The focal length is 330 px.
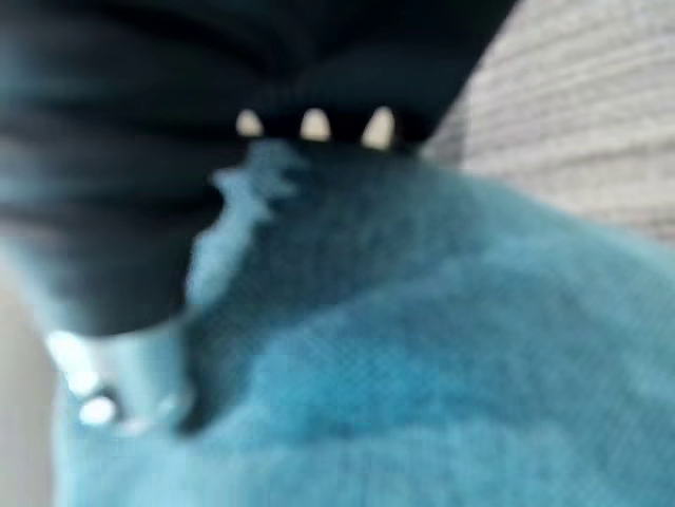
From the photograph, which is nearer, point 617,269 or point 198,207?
point 198,207

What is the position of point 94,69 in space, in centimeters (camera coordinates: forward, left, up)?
(4.5, 3.0, 2.7)

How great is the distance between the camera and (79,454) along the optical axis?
94 mm

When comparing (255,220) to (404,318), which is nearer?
(404,318)

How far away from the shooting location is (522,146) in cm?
33.5

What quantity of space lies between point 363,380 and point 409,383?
0.038ft

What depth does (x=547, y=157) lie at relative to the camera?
31.7 cm

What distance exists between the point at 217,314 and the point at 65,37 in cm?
7.3

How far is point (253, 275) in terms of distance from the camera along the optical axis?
106mm

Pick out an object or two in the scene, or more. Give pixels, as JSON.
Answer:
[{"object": "cushion", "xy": [423, 348]}]

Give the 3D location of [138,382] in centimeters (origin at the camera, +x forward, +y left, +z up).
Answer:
(7.3, 4.0, -2.5)

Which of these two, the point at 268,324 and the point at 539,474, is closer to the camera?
the point at 539,474

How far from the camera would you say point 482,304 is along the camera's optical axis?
0.309 feet

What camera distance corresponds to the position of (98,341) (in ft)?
0.228

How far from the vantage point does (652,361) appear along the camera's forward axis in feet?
0.277

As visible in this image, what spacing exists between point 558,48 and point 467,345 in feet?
1.293

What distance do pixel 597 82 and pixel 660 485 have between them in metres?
0.361

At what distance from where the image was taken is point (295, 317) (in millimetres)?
97
